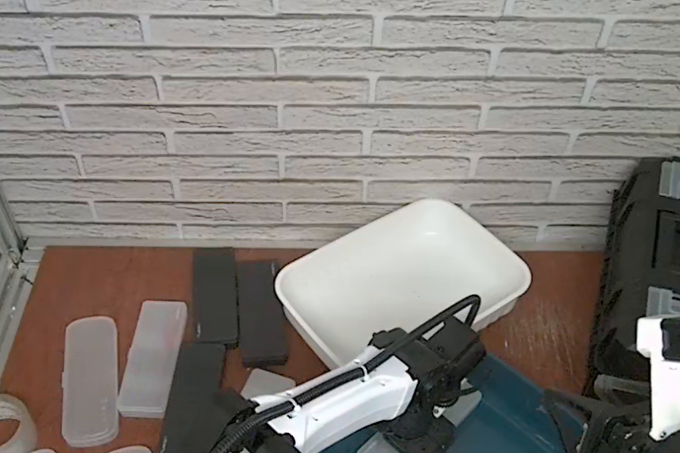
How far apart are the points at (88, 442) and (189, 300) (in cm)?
26.6
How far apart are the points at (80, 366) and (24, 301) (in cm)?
18.4
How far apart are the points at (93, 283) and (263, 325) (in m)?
0.309
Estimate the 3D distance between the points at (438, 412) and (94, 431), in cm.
46.9
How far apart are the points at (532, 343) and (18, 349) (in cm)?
78.4
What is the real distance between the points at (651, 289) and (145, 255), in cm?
78.3
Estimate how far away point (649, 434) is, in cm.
53.9
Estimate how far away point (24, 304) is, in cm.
115.5
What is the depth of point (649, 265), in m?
0.976
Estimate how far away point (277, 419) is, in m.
0.597
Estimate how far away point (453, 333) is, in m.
0.822
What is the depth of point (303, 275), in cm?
111.9
